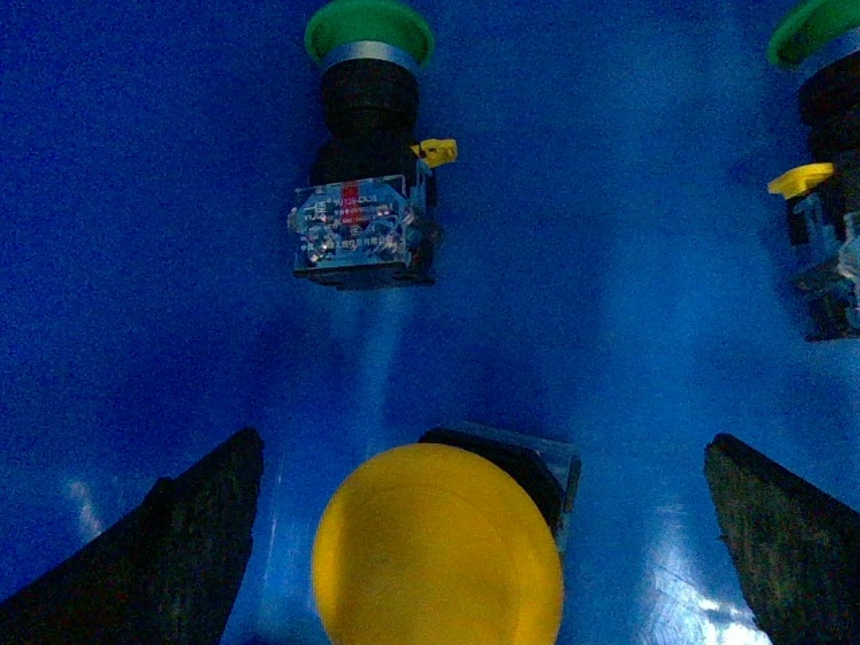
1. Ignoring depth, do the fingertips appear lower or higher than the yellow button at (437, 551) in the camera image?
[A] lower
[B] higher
[B]
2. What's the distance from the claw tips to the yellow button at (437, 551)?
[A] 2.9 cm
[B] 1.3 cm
[A]
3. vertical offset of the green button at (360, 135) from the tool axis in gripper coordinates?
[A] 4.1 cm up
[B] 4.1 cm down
[A]
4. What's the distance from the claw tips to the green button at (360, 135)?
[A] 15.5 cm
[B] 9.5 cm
[B]
